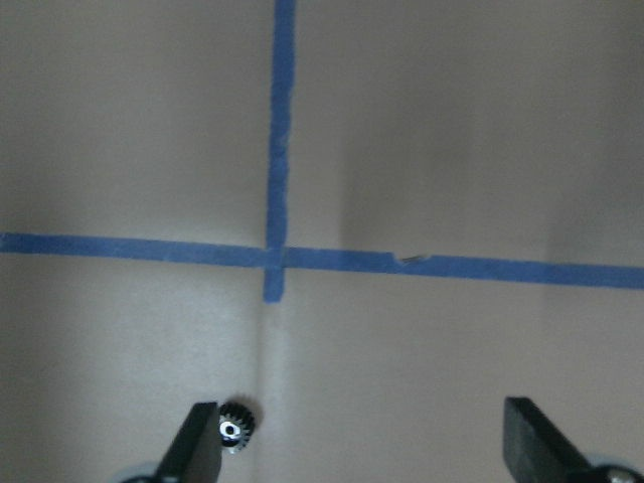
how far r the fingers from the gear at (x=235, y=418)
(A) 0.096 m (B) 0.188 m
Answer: A
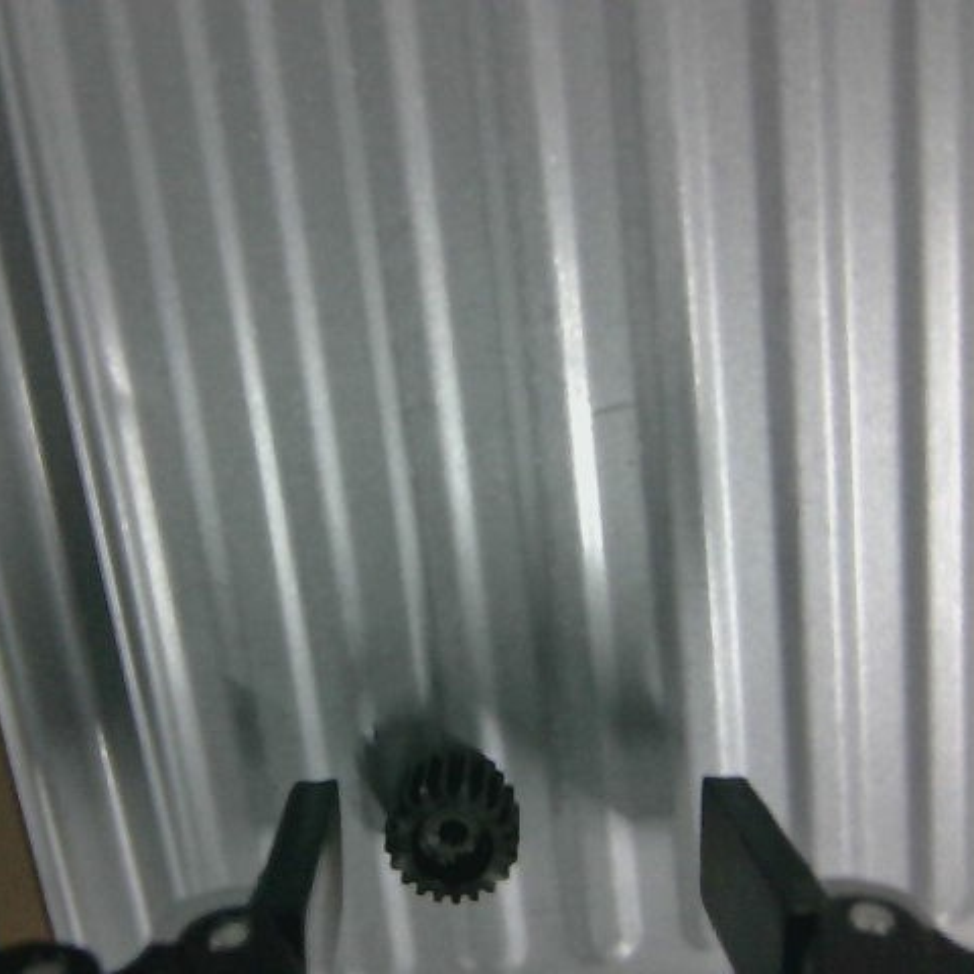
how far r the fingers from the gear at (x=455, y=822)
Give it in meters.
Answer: 0.013 m
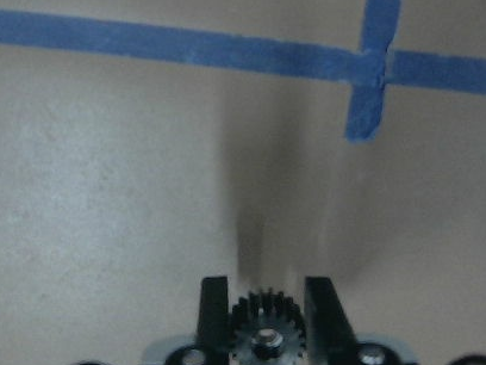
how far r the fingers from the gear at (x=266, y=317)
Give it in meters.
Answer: 0.009 m
